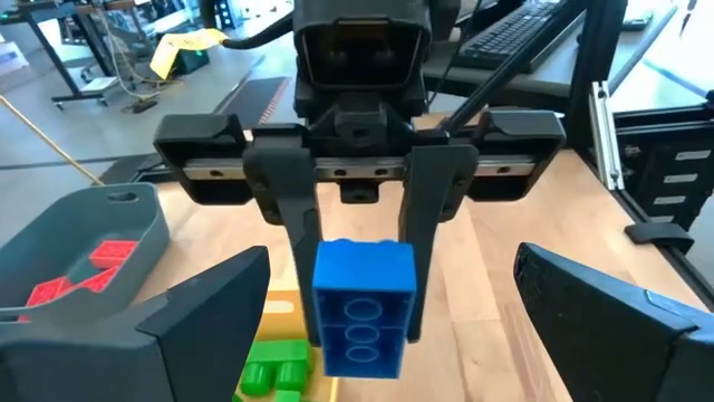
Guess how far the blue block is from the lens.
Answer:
roughly 114 mm
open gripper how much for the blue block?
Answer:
roughly 31 mm
